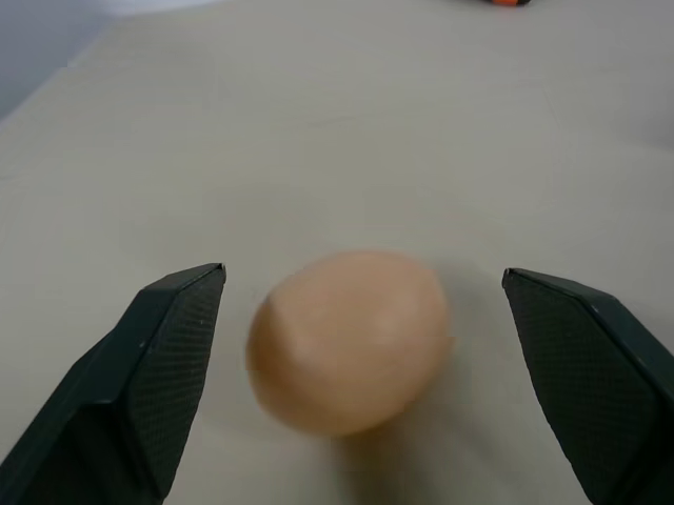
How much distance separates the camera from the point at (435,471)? 9.1 cm
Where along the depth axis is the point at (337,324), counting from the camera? 9.2 cm
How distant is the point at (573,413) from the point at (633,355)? 1.8 cm
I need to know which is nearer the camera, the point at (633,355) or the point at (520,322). the point at (633,355)
